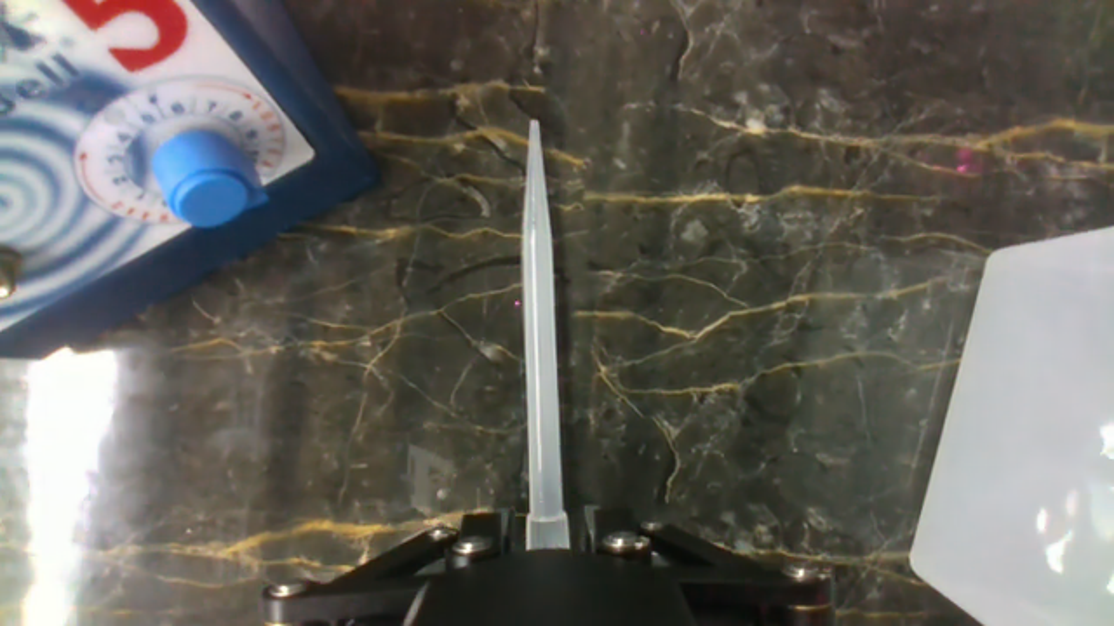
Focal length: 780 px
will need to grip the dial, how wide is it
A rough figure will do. It measures about 2 centimetres.
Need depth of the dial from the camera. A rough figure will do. Estimated at 19 centimetres.
